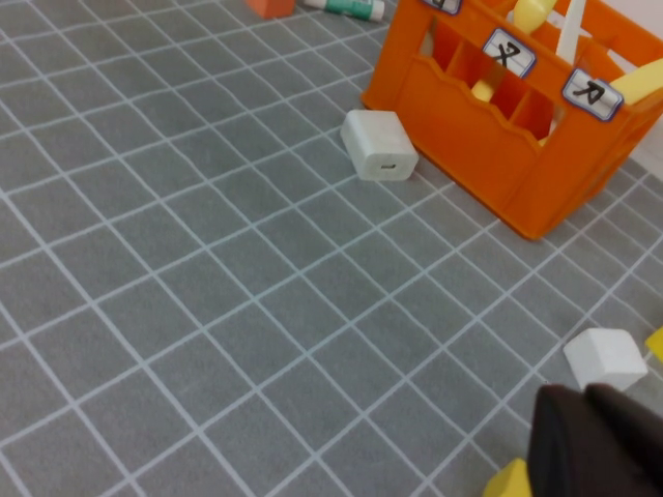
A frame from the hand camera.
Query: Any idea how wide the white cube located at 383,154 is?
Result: About 49 mm.
